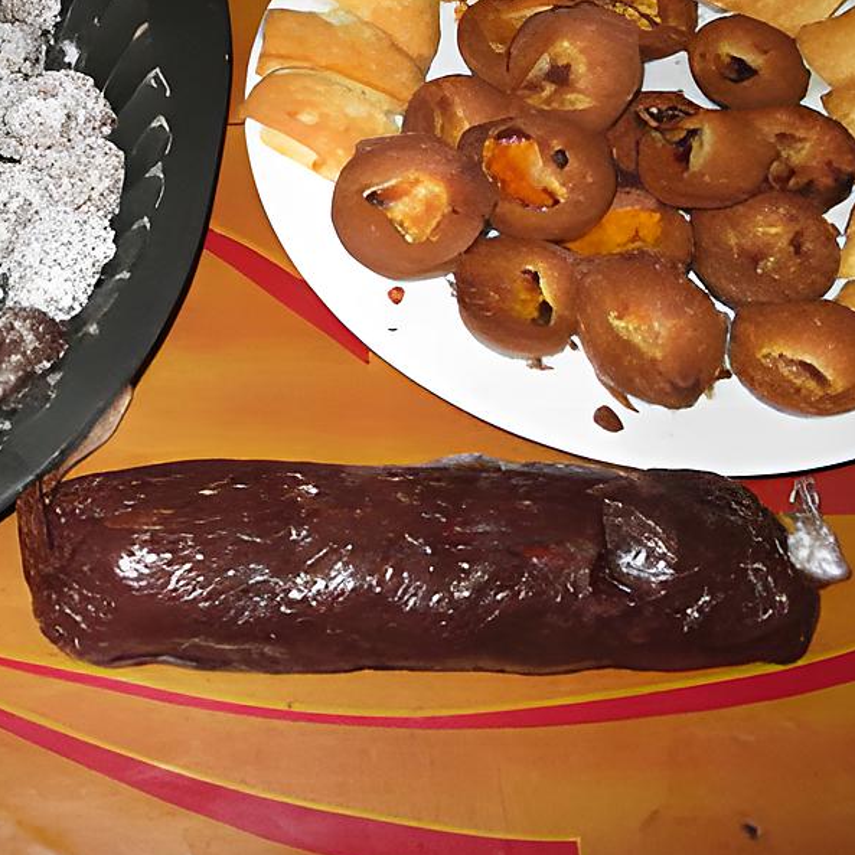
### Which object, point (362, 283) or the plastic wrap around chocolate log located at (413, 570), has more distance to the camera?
point (362, 283)

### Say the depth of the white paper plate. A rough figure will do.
~0.52 m

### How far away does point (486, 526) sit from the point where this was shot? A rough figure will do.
~0.47 m

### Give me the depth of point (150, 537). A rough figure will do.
~0.46 m

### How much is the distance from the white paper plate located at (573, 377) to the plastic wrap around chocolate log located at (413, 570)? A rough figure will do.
~0.10 m

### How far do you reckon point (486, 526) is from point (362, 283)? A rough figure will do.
~0.10 m

